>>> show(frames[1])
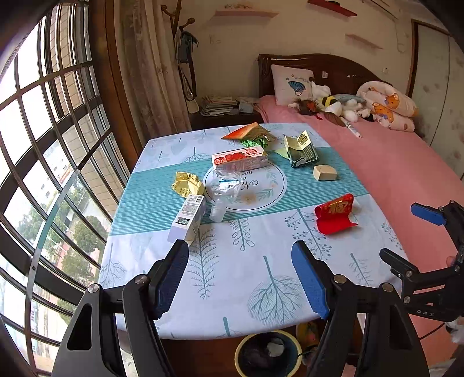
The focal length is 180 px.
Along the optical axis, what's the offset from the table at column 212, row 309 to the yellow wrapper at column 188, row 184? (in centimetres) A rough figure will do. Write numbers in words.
fourteen centimetres
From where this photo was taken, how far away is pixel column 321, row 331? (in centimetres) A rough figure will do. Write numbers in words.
sixty-three centimetres
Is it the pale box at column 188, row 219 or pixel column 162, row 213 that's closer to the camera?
the pale box at column 188, row 219
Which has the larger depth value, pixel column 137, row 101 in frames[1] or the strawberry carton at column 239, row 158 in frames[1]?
pixel column 137, row 101 in frames[1]
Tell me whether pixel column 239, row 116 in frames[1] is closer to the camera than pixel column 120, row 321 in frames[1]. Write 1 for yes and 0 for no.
0
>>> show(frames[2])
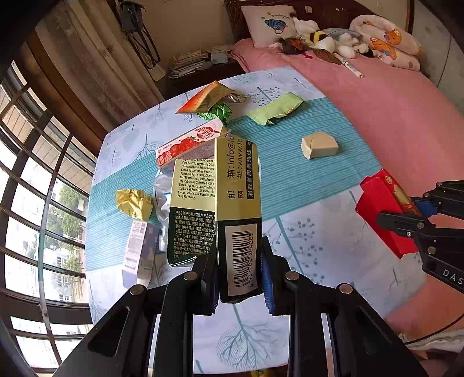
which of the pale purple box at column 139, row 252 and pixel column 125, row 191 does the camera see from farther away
pixel column 125, row 191
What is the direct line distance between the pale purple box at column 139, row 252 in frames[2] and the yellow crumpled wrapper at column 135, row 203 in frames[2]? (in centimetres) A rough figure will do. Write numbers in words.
eight centimetres
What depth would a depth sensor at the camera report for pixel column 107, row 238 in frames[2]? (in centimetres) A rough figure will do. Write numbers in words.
twenty-nine centimetres
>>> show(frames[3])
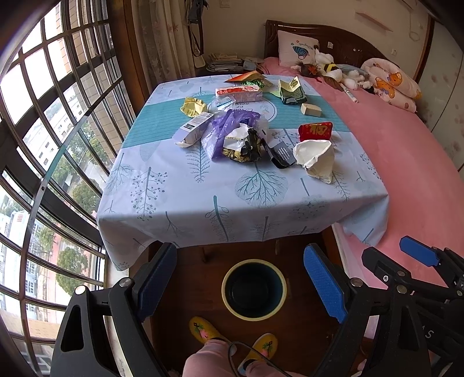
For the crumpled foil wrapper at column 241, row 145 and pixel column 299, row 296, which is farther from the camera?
pixel column 299, row 296
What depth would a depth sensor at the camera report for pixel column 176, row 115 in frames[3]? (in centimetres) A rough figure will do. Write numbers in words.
forty-five centimetres
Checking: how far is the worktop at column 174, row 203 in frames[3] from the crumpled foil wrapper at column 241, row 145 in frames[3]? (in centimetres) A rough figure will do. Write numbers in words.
sixteen centimetres
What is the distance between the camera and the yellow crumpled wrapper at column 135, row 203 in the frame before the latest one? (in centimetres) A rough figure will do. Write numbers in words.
twenty-six centimetres
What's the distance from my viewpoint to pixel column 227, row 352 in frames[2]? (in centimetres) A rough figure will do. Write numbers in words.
eighteen centimetres
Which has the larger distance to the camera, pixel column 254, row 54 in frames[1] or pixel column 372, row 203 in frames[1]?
pixel column 254, row 54 in frames[1]
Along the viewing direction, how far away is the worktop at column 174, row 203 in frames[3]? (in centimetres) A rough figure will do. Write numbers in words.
thirty centimetres
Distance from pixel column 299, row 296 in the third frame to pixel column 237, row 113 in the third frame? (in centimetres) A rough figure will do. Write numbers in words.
eighty-five centimetres
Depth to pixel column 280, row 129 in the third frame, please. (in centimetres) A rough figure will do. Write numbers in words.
forty-one centimetres
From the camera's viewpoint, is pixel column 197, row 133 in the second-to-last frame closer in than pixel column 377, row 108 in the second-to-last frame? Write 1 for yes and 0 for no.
1
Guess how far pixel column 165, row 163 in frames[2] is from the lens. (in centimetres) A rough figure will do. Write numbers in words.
twenty-eight centimetres
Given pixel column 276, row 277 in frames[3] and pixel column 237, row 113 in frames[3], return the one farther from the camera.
pixel column 276, row 277 in frames[3]
